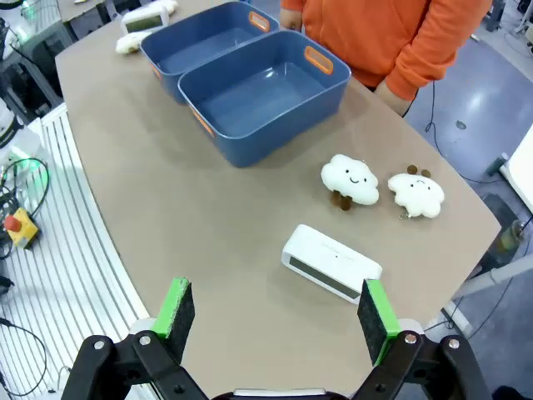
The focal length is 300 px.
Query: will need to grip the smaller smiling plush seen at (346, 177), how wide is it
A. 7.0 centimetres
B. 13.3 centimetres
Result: A
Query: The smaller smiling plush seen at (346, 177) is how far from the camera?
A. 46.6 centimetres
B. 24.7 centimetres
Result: A
